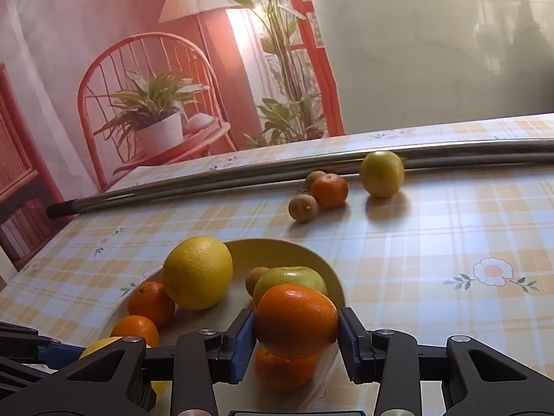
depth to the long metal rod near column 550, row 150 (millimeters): 295
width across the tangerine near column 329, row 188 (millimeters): 38
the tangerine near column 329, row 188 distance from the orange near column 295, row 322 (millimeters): 228
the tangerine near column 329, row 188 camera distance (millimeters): 335
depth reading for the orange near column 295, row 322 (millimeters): 123
